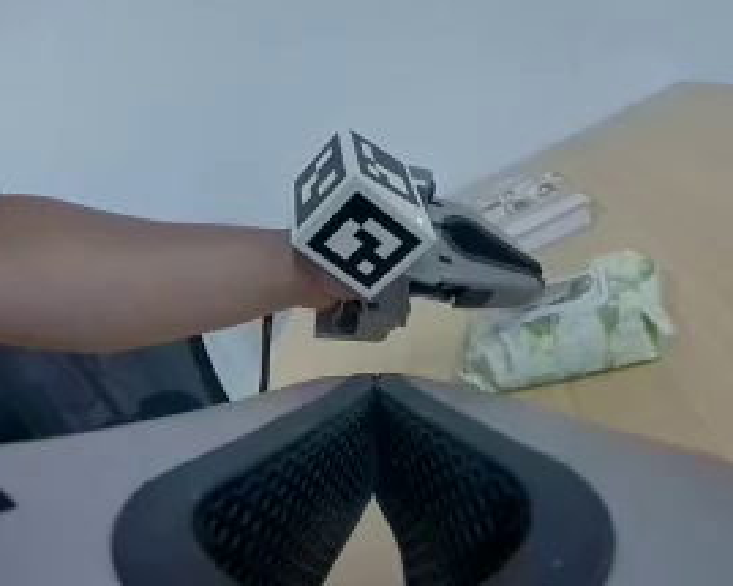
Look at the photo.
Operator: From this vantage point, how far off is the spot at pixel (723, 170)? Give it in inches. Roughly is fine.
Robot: It's 17 in away.
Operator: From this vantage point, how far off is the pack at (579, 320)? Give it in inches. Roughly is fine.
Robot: It's 13 in away.
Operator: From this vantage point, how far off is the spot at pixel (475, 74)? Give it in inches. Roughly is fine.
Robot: It's 34 in away.
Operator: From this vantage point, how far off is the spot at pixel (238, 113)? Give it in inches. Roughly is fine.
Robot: It's 40 in away.
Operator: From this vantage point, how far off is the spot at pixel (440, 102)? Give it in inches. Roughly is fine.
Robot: It's 36 in away.
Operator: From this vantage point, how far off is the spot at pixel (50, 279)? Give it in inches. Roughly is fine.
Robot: It's 10 in away.
